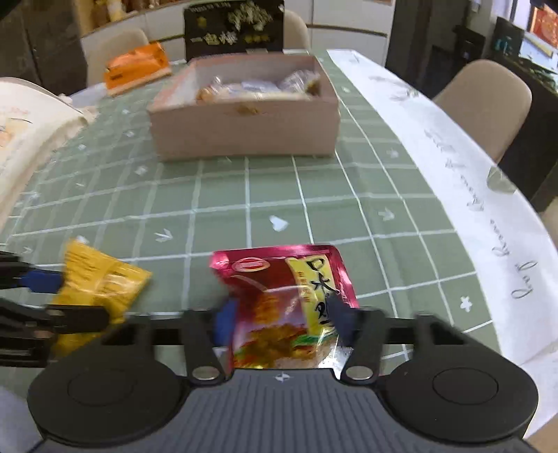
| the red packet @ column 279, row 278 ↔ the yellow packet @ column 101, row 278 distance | 13.3 cm |
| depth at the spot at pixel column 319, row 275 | 12.6 cm |
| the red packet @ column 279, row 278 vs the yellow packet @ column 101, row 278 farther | The yellow packet |
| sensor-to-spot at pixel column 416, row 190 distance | 24.4 cm |
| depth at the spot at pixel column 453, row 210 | 22.9 cm |
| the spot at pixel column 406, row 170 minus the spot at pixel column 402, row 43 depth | -173.3 cm |
